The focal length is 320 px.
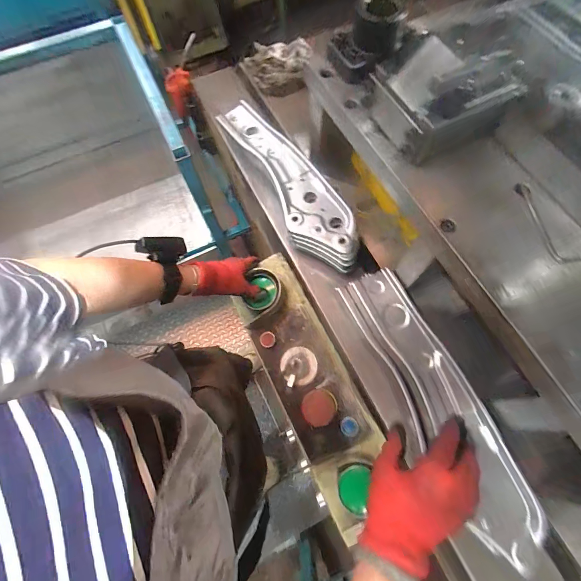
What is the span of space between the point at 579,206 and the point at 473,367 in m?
0.294

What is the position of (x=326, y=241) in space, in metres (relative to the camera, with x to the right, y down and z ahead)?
(0.066, -0.090, 0.579)

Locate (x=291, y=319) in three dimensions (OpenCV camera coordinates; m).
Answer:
(0.002, 0.056, 0.619)

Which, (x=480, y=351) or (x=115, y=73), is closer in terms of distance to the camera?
(x=480, y=351)

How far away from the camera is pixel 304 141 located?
683 mm

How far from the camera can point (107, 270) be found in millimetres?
412

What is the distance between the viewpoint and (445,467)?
32.0cm

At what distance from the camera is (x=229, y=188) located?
121.7 centimetres

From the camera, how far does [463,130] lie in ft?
1.355

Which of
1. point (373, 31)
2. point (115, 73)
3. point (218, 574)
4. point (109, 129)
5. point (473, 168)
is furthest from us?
point (109, 129)

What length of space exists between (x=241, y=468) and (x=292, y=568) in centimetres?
116.9

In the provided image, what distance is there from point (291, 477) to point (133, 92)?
4.929 ft

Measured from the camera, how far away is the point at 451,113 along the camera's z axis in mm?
390

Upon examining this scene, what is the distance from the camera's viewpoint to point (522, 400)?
0.416m

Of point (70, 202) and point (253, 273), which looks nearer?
point (253, 273)

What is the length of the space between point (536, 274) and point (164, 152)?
4.208 ft

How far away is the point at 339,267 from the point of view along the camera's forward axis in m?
0.600

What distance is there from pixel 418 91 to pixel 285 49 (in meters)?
0.564

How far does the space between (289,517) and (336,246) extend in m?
0.990

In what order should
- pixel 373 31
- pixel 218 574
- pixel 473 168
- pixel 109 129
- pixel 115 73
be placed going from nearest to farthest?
pixel 218 574, pixel 473 168, pixel 373 31, pixel 115 73, pixel 109 129

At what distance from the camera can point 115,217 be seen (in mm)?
1224

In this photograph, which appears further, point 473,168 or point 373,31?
point 373,31

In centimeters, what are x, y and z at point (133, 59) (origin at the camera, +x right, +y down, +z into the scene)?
(-49.4, -72.9, 100.6)
